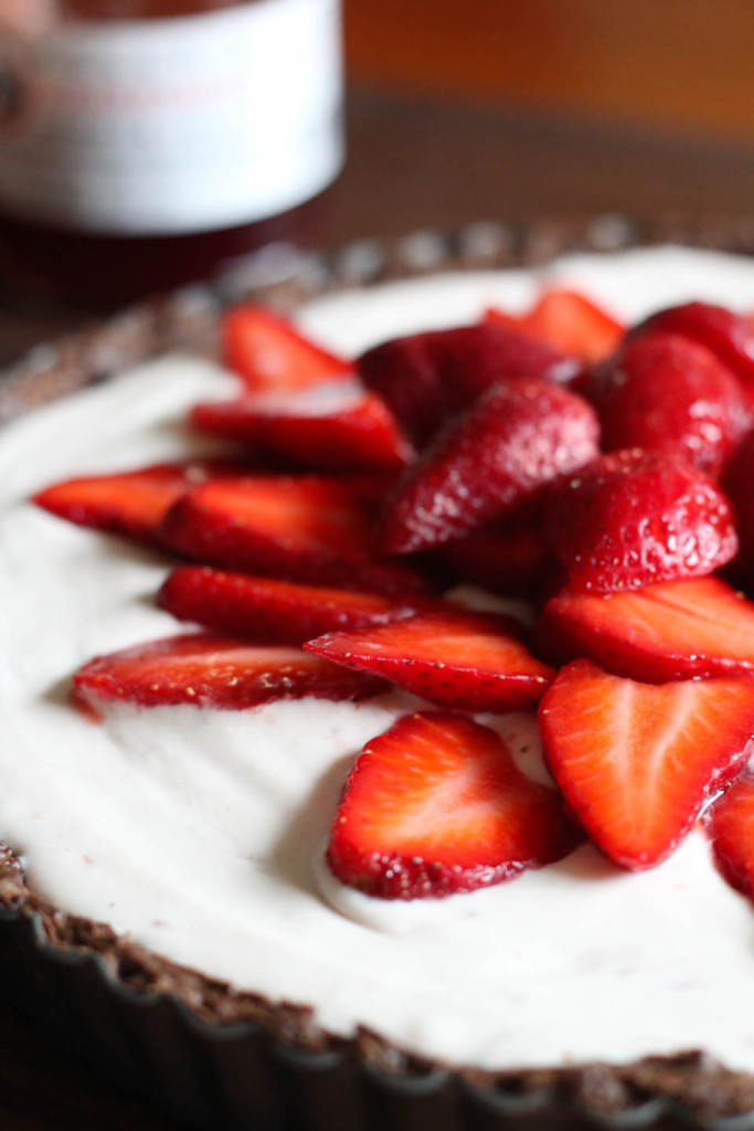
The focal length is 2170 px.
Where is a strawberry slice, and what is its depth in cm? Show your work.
Location: (214, 675)
Opposite edges: (76, 673), (383, 685)
Apparent span = √((383 − 76)² + (685 − 673)²) = 307 px
Actual span ≈ 3.5 cm
Distance from the camera = focal length × actual span ÷ apparent span = 2170 × 3.5 ÷ 307 = 24.7 cm
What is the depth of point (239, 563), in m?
0.265
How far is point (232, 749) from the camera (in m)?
0.241
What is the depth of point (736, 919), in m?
0.222
